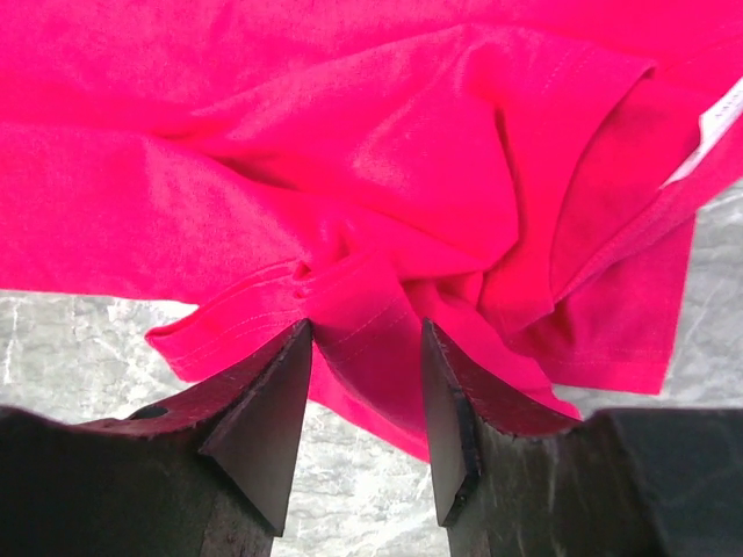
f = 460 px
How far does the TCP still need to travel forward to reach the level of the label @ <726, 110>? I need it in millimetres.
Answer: 76 mm.
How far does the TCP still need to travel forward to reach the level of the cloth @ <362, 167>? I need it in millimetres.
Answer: 72 mm.
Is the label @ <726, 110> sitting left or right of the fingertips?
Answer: Right.
